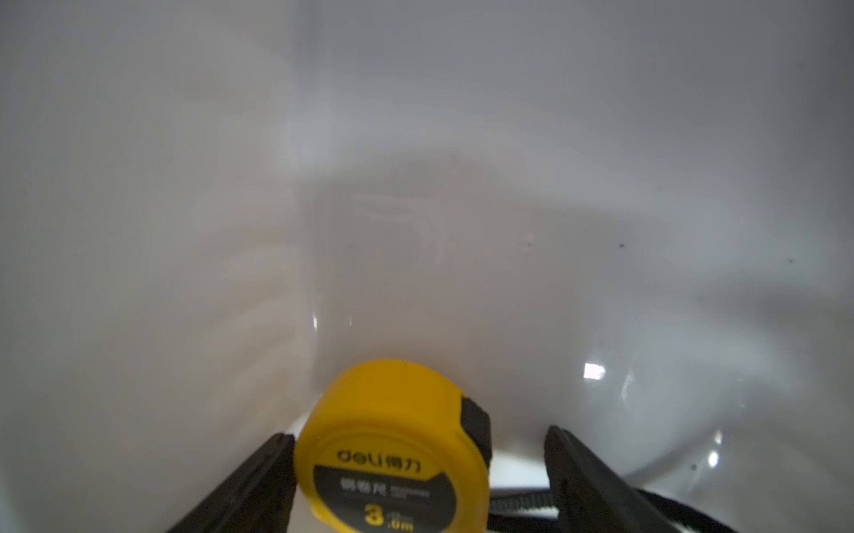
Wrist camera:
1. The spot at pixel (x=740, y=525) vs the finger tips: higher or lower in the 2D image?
lower
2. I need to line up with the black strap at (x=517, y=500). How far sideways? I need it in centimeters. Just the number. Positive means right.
3.3
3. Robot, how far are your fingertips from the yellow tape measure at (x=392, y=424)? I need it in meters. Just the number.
0.029
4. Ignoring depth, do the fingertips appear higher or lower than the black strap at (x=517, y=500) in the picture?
higher
